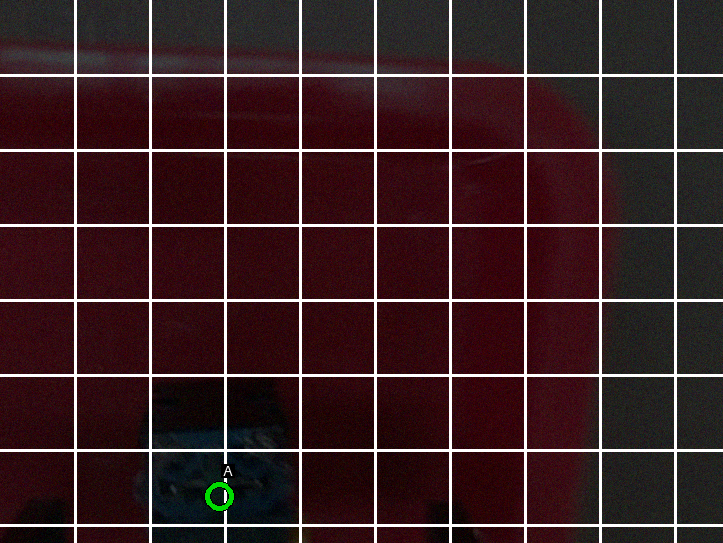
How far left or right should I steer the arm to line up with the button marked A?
0.007 metres to the left

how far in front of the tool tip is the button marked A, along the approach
0.010 metres

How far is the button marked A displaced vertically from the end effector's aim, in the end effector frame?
0.003 metres up

